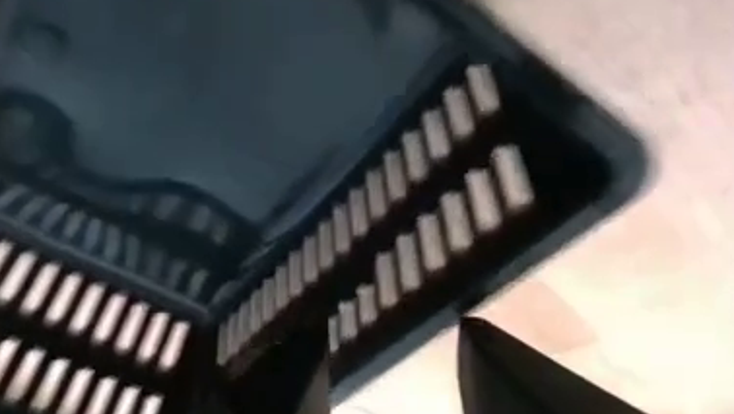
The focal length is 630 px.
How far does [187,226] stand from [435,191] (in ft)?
0.265

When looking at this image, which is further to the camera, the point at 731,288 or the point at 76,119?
the point at 731,288

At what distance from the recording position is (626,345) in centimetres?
19.1

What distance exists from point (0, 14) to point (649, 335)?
0.186 meters

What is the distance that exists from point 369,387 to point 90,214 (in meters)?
0.108

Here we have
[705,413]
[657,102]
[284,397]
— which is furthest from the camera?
[705,413]

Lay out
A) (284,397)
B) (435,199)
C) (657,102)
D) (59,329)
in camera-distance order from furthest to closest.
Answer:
(59,329) > (657,102) > (435,199) > (284,397)

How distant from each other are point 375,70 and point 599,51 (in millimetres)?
45

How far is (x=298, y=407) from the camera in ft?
0.226

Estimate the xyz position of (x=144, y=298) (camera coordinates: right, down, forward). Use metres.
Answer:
(-0.064, 0.026, 0.178)

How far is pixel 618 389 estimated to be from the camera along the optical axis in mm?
206

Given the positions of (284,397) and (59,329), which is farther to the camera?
(59,329)

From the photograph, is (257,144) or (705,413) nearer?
(257,144)

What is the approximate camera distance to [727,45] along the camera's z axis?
12.7cm

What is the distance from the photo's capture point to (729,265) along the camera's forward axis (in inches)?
6.55

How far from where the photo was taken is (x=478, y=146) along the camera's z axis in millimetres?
110

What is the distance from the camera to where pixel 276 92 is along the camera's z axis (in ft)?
0.450

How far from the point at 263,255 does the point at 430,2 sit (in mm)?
82

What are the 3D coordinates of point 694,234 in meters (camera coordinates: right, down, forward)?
(0.082, 0.007, 0.160)

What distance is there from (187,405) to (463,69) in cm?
11.7

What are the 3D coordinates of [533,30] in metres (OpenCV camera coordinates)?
(0.033, -0.035, 0.127)

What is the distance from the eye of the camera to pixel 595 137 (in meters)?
0.088

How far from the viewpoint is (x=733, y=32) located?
0.409 ft
